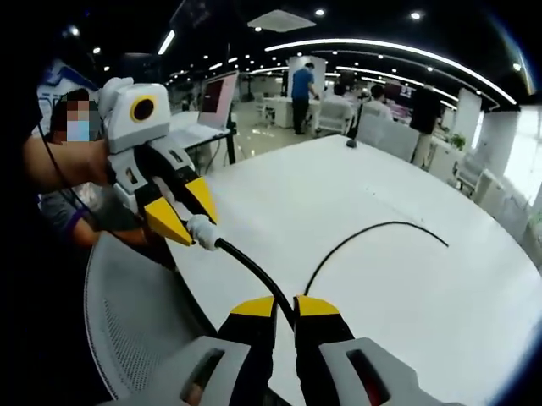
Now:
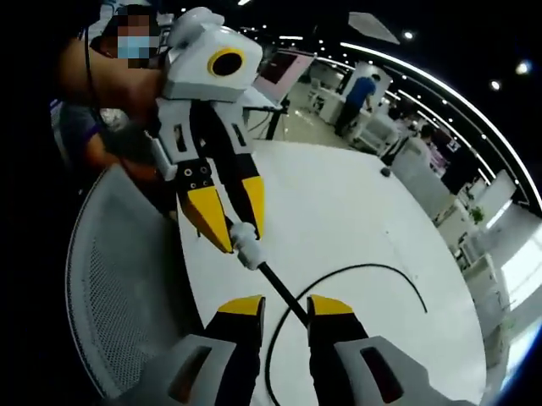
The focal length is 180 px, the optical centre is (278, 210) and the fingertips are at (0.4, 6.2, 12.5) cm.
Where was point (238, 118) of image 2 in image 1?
[173, 146]
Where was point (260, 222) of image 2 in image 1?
[211, 211]
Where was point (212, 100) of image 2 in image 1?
[148, 140]
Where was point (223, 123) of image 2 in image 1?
[161, 153]
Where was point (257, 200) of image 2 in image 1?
[202, 195]
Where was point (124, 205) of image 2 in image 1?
[123, 266]
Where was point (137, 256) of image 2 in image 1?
[149, 303]
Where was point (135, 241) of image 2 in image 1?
[142, 291]
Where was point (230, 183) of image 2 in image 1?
[179, 192]
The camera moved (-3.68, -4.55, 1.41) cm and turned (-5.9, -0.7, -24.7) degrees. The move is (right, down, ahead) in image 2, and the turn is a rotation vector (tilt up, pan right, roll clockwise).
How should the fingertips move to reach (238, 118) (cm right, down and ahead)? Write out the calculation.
Match in image 1: (173, 146)
Lens distortion: too large to triangulate
Depth by eye ≈ 15.1 cm
Right of the camera ≈ -3.8 cm
Down from the camera ≈ -8.6 cm
From the fingertips = (right, down, depth) - fingertips = (-3.8, -8.6, 15.1) - (0.4, 6.2, 12.5) = (-4.2, -14.8, 2.6) cm
Between the fingers? no
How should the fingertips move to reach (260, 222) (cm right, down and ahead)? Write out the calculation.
Match in image 1: (211, 211)
Lens distortion: small
Corrected for the turn = (211, 211) rotated by (5.9, 0.7, 24.7) degrees = (222, 165)
Shift in y = 165 - 222 = -57 px
Pixels from centre = 165 - 210 = -45 px
Depth = (focal length × move down - pixels from centre × move ahead) / shift = (180 × (-4.55) - (-45) × 1.41) / (-57) = (-819 - (-63.45)) / (-57) = -755.55 / (-57) = 13.3 cm
Right of the camera = (x - centre x) × depth / focal length = (260 - 278) × 13.3 / 180 = -1.3 cm
Down from the camera = (y - centre y) × depth / focal length = (222 - 210) × 13.3 / 180 = 0.9 cm
From the fingertips = (right, down, depth) - fingertips = (-1.3, 0.9, 13.3) - (0.4, 6.2, 12.5) = (-1.7, -5.3, 0.8) cm
Between the fingers? no
